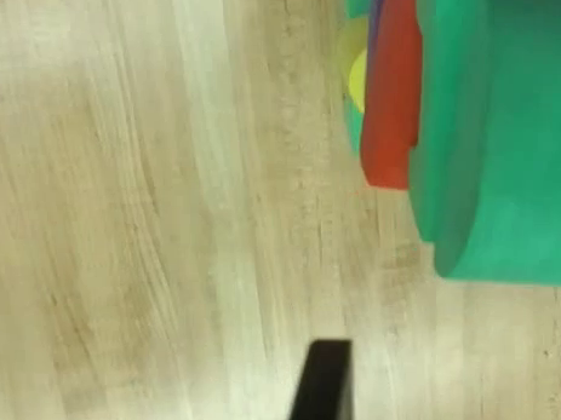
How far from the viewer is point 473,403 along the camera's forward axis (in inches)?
24.71

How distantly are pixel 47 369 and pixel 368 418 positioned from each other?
0.217m

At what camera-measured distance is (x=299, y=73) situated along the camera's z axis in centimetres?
54.5

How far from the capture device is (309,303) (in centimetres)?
59.6

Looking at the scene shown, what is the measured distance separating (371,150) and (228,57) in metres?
0.273

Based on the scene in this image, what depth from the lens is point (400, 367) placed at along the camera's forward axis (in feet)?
2.018

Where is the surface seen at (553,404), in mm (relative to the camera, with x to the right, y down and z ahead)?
(201, 145, 630)

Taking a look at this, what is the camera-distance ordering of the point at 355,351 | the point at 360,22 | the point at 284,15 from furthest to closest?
the point at 355,351 > the point at 284,15 > the point at 360,22

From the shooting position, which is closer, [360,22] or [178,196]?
[360,22]

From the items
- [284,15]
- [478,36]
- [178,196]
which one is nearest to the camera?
[478,36]

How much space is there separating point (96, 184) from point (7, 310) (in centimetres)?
10.2

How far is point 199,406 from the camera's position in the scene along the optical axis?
61.9cm

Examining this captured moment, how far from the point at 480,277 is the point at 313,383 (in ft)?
0.319

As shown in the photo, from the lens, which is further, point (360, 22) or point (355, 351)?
point (355, 351)

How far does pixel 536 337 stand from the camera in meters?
0.611

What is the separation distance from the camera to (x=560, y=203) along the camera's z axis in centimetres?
19.9

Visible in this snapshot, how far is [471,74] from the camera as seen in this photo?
8.33 inches

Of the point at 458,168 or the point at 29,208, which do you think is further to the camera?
the point at 29,208

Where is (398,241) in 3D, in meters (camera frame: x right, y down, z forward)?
(0.077, 0.021, 0.582)

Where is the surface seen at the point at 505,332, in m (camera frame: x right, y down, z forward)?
(0.158, 0.086, 0.609)

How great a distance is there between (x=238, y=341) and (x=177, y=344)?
39 millimetres

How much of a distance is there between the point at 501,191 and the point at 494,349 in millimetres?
439

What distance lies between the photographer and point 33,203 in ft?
1.874
